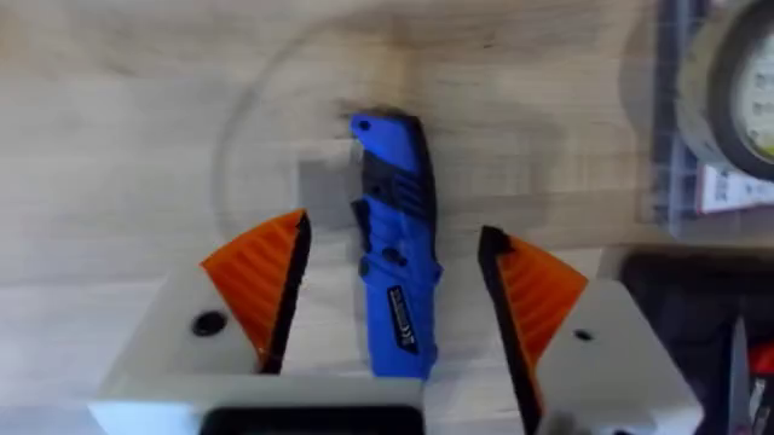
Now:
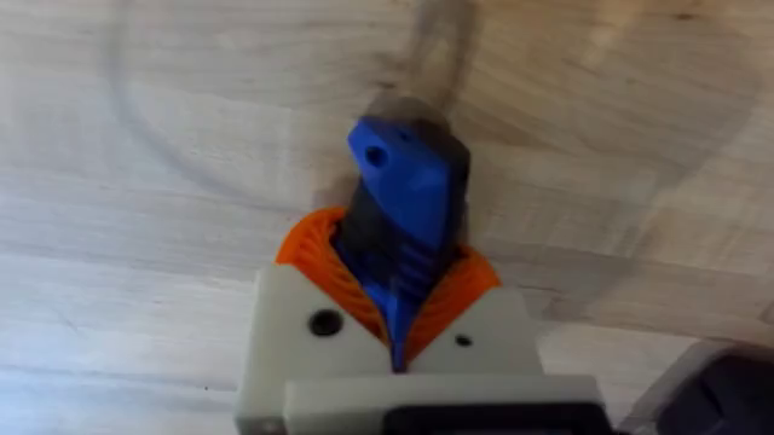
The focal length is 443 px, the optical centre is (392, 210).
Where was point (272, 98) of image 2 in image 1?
[284, 138]
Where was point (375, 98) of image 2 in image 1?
[341, 125]
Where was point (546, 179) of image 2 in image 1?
[454, 152]
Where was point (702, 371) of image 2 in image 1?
[621, 274]
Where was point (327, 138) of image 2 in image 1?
[319, 155]
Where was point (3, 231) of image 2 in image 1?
[121, 268]
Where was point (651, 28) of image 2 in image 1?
[475, 54]
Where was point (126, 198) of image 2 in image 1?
[201, 224]
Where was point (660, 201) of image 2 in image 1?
[528, 150]
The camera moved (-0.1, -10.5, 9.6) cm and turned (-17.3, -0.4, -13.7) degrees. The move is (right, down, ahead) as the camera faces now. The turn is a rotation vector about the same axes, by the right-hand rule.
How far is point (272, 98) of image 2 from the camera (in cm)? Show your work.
Match in image 1: (284, 138)
Lens distortion: small
With the camera's turn undone = (284, 138) rotated by (17.3, 0.4, 13.7) degrees = (315, -37)
Disparity in y = -37 - 98 = -135 px
Pixels from centre = -37 - 210 = -247 px
Depth = (focal length · move down - pixels from centre · move ahead) / disparity = (443 · (-10.5) - (-247) · 9.6) / (-135) = (-4651.5 - (-2371.2)) / (-135) = -2280.3 / (-135) = 16.9 cm
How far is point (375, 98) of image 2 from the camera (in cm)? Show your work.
Match in image 1: (341, 125)
Lens distortion: small
With the camera's turn undone = (341, 125) rotated by (17.3, 0.4, 13.7) degrees = (380, -37)
Disparity in y = -37 - 98 = -135 px
Pixels from centre = -37 - 210 = -247 px
Depth = (focal length · move down - pixels from centre · move ahead) / disparity = (443 · (-10.5) - (-247) · 9.6) / (-135) = (-4651.5 - (-2371.2)) / (-135) = -2280.3 / (-135) = 16.9 cm
